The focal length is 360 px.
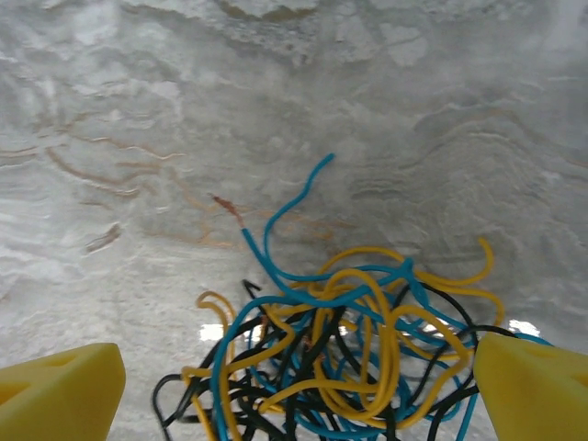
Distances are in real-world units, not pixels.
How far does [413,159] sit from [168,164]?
9.7cm

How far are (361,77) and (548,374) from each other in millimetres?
99

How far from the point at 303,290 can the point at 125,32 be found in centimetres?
12.6

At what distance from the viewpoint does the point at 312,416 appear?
0.130 m

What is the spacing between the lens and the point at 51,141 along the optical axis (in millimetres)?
163

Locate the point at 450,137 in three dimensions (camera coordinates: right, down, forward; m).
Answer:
(0.051, -0.028, 0.118)

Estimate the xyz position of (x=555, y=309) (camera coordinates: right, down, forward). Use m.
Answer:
(0.087, 0.029, 0.118)

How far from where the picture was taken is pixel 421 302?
0.407ft

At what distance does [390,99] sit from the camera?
121 millimetres

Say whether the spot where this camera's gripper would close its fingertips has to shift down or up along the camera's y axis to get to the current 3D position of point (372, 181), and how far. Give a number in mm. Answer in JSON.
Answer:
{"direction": "up", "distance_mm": 49}

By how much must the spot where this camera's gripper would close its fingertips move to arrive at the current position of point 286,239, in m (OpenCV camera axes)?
(-0.005, -0.028, 0.047)

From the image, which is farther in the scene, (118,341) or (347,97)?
(118,341)

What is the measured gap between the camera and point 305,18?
0.408 feet

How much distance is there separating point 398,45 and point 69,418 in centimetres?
13.5

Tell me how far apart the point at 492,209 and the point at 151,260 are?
138mm

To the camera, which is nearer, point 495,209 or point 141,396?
point 495,209

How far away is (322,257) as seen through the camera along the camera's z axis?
137 mm

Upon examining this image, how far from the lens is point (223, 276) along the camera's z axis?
0.494ft

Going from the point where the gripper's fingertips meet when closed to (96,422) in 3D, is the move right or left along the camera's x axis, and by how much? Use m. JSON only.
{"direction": "left", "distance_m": 0.047}

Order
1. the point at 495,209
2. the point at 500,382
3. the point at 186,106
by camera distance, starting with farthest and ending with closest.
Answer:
the point at 186,106
the point at 495,209
the point at 500,382

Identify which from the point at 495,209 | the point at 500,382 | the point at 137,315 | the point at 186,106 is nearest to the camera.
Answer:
the point at 500,382

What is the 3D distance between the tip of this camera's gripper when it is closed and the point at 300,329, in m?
0.037

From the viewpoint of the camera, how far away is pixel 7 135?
170 mm

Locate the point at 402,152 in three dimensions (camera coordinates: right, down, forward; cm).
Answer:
(3.7, -2.4, 12.3)

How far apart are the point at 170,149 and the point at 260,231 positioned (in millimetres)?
51

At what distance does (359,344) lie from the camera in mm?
137

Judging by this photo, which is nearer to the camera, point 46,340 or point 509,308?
point 509,308
